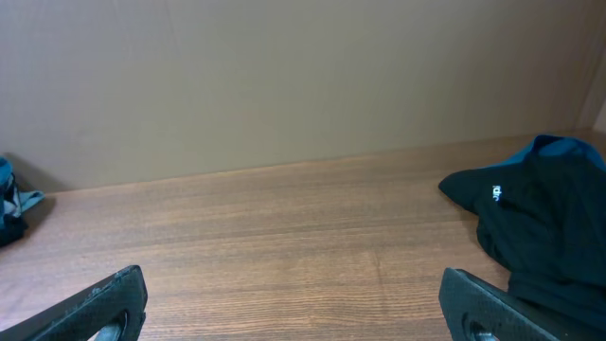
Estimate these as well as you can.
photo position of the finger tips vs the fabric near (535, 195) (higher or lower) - lower
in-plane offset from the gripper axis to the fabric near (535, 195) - 27.4cm to the right and 10.5cm down
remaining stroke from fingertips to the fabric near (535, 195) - 24.2cm
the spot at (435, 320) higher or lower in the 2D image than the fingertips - lower
